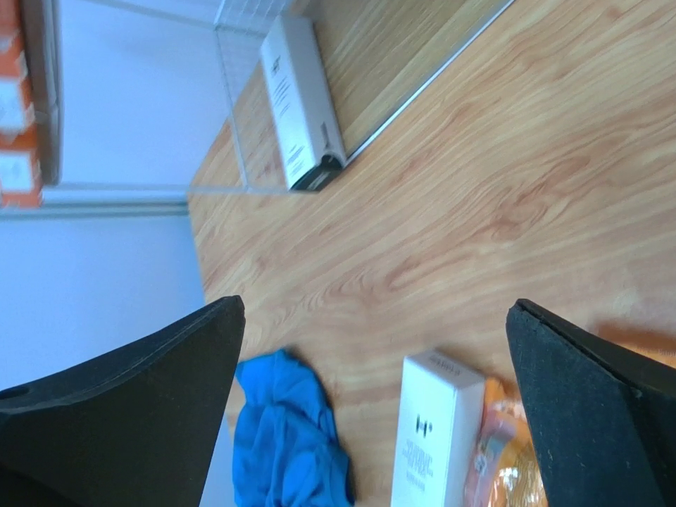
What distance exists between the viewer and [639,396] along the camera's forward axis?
0.070 metres

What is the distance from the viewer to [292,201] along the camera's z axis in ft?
1.820

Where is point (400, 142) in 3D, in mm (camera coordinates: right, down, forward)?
(54, -94, 383)

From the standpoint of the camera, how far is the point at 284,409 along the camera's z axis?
565 millimetres

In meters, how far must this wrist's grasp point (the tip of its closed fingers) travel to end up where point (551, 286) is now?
0.174

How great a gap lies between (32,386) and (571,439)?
0.106 meters

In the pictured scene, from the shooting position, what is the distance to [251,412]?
0.620 m

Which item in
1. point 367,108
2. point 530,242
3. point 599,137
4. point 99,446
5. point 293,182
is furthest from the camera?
point 293,182

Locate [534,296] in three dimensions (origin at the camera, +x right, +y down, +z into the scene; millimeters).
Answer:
(128, 28, 284)

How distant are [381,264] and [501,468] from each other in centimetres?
19.5

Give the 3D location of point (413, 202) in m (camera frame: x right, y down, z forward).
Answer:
(0.064, -0.042, 0.375)

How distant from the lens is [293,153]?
0.436m

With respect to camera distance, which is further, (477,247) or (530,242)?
(477,247)

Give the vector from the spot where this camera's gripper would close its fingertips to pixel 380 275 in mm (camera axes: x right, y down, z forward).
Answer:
(29, 4, 272)

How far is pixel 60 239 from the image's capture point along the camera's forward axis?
839mm

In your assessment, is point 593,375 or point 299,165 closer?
point 593,375

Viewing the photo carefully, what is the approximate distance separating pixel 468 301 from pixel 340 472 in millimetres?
258

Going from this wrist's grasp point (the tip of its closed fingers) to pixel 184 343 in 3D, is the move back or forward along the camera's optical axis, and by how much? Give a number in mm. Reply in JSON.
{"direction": "back", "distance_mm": 41}

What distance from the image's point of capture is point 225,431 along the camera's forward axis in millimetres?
841

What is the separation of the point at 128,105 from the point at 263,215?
23.9cm

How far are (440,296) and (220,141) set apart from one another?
20.35 inches

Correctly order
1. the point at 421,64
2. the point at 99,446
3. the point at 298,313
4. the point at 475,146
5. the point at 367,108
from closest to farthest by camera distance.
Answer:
the point at 99,446 → the point at 475,146 → the point at 421,64 → the point at 367,108 → the point at 298,313

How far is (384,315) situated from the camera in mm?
421

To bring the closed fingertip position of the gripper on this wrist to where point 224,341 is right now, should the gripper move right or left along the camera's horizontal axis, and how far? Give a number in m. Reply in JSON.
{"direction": "left", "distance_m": 0.044}

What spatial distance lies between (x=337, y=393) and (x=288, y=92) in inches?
12.54

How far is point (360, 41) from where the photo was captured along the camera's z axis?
1.359 feet

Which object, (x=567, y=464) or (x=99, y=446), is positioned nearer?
(x=99, y=446)
